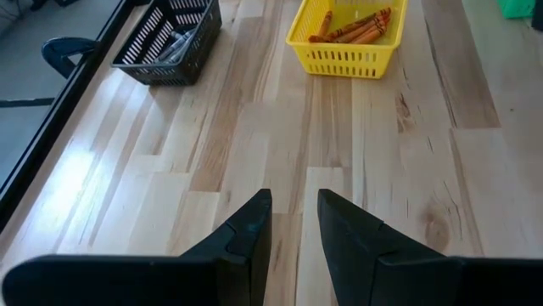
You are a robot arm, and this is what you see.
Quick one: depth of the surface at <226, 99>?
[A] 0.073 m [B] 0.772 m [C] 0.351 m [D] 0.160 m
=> [C]
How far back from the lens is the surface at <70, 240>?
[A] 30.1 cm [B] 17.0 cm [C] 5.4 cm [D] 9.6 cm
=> [A]
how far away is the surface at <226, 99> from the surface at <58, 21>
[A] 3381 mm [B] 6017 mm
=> [A]
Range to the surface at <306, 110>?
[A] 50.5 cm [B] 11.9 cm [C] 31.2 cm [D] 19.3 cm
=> [C]
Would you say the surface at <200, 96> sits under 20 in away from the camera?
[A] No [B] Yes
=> [B]
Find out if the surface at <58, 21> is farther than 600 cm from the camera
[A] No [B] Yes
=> [A]
